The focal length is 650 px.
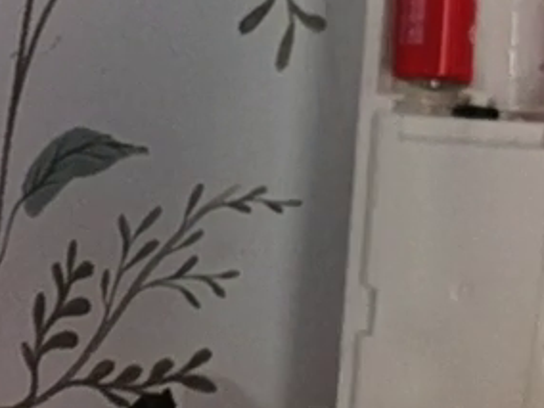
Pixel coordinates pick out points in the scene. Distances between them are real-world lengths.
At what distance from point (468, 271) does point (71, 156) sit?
0.230ft

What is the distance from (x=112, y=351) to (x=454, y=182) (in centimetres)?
6.9

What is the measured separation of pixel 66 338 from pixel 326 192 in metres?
0.06

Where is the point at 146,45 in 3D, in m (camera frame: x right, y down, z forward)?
(-0.021, -0.026, 0.107)

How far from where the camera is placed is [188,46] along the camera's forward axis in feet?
0.34

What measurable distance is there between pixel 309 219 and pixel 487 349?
36mm

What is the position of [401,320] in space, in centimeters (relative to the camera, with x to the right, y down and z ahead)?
(1.6, 1.5, 8.2)

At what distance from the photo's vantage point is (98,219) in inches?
4.41

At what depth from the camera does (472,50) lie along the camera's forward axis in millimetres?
76

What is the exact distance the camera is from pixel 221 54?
10.4cm

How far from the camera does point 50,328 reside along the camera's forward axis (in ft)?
0.38

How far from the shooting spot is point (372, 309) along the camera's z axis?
83mm

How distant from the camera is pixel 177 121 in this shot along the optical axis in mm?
107

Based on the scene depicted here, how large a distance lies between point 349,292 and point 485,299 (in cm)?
1.7

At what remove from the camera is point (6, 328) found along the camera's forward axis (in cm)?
12.0

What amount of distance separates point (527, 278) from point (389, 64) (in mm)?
32

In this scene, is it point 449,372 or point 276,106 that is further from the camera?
point 276,106

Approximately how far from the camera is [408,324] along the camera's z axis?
82 millimetres

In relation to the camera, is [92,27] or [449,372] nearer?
[449,372]

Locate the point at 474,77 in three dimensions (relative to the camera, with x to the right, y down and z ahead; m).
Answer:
(0.027, -0.016, 0.082)
